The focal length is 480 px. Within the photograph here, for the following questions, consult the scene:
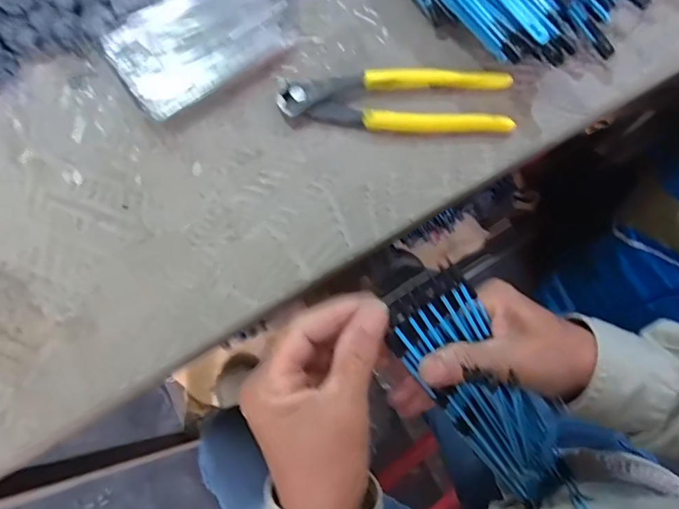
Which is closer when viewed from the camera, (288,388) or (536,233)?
(288,388)

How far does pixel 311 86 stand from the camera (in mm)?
353

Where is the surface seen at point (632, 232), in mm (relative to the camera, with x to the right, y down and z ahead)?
(404, -30, 627)

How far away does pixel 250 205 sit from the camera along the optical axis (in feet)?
1.134

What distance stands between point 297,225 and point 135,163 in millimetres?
128

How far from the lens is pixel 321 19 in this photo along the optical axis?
38.1 centimetres

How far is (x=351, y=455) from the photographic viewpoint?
0.238m

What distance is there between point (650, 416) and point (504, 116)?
0.710ft

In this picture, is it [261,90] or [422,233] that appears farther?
[422,233]

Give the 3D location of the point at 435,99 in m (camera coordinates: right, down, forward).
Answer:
(0.071, -0.114, 0.349)

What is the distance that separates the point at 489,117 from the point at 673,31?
0.171 m

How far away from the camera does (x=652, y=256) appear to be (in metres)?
0.605

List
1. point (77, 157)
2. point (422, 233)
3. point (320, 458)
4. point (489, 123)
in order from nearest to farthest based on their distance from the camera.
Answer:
1. point (320, 458)
2. point (489, 123)
3. point (77, 157)
4. point (422, 233)

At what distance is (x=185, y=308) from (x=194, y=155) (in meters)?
0.113

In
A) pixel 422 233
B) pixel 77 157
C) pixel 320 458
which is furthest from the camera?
pixel 422 233

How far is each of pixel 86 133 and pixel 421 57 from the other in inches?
9.99

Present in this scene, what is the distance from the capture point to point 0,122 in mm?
384

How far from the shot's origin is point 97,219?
35.3 cm

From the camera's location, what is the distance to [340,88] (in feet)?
1.154

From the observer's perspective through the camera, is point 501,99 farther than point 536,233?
No

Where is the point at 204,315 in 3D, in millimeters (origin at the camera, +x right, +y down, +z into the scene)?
(-85, 39, 325)

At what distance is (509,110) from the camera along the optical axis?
0.342 meters

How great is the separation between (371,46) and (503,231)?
2.165ft
